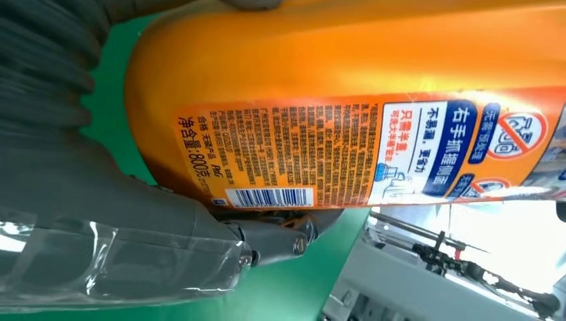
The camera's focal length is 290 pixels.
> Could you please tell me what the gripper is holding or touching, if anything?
An orange bottle with a printed label
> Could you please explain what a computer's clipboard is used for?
It temporarily holds copied or cut content so that it can be pasted somewhere else.
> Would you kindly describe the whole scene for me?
A dark robotic hand, partly covered in clear plastic, is close up beside a large orange container with a printed label and a barcode. Behind them is a green surface, and a paler area with some dark mechanical-looking equipment is visible toward the lower right.
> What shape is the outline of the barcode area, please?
The barcode area is a rectangle.
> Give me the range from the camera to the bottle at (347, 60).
4.5 in
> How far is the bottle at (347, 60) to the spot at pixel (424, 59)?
1.2 in
